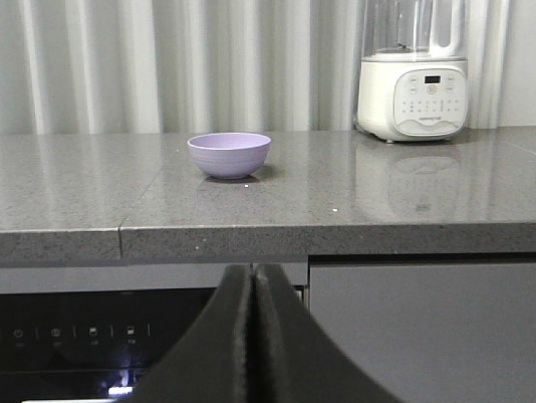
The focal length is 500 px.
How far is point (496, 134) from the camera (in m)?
1.104
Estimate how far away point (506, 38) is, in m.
1.132
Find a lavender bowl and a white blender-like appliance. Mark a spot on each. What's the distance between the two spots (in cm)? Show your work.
Lavender bowl: at (232, 154), depth ≈ 73.0 cm
White blender-like appliance: at (413, 86), depth ≈ 96.4 cm
Gap across the image ≈ 36.6 cm
Depth gap = 96.4 - 73.0 = 23.4 cm
Straight-line distance = sqrt(gap across the image^2 + depth gap^2) = sqrt(36.6^2 + 23.4^2) = 43.4 cm
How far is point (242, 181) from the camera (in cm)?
76.6
